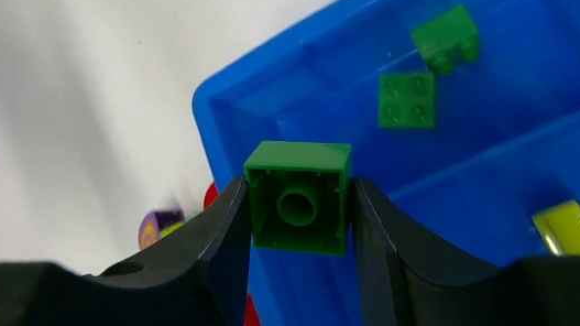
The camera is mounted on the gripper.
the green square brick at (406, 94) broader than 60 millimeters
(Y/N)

N.

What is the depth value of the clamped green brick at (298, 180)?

Around 138 millimeters.

